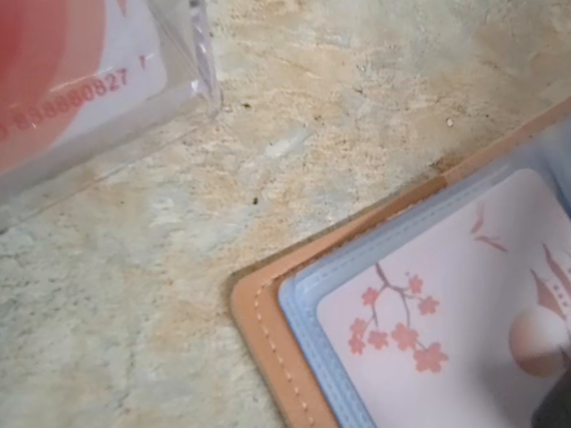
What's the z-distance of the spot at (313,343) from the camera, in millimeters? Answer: Approx. 100 mm.
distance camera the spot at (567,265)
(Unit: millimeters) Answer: Approx. 109 mm.
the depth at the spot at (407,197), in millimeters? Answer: Approx. 114 mm.
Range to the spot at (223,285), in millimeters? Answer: Approx. 100 mm.
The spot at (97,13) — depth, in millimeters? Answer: Approx. 95 mm.
